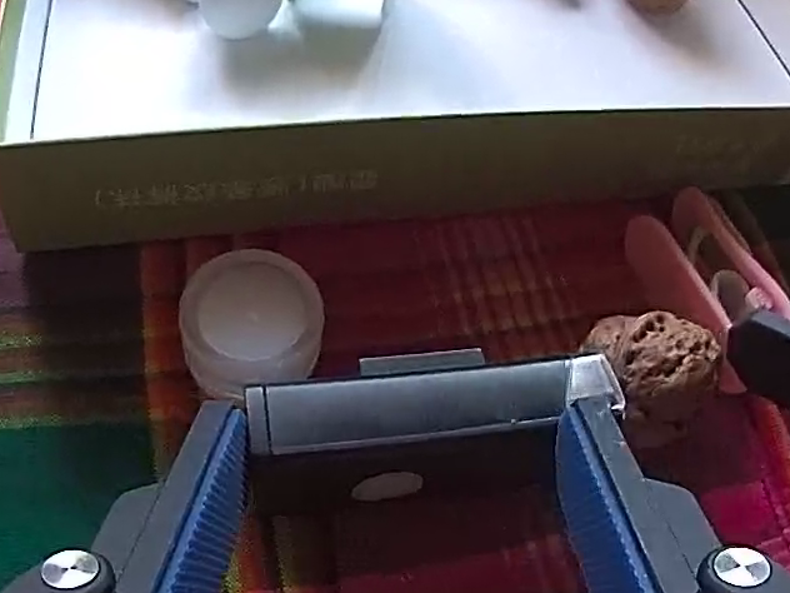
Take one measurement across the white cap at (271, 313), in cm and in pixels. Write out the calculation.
True span ≈ 2.7 cm
Edge pixels: (181, 340), (322, 299)
Apparent span = √((322 − 181)² + (340 − 299)²) = 147 px
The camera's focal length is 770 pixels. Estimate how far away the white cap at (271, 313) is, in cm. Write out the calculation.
Depth = focal length × true span ÷ apparent span = 770 × 2.7 ÷ 147 = 14.1 cm
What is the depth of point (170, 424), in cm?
14.1
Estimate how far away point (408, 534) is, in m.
0.136
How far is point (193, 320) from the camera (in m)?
0.136
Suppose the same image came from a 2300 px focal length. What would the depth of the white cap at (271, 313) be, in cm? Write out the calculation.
Depth = focal length × true span ÷ apparent span = 2300 × 2.7 ÷ 147 = 42.2 cm
